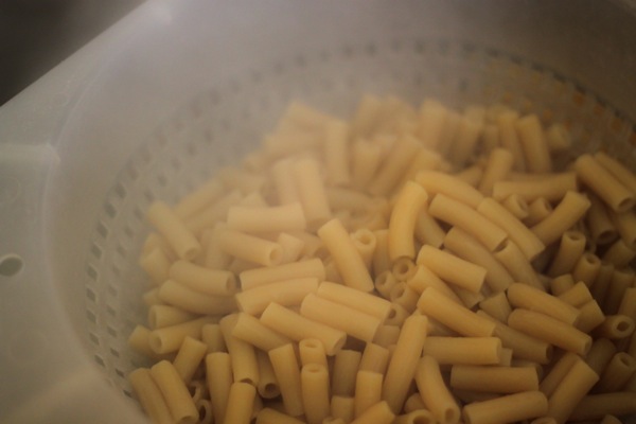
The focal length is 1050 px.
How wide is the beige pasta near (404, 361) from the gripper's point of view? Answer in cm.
Probably around 1.2 centimeters.
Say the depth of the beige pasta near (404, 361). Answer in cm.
Close to 45.6 centimeters.
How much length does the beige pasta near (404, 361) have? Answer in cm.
Looks like 4.2 centimeters.
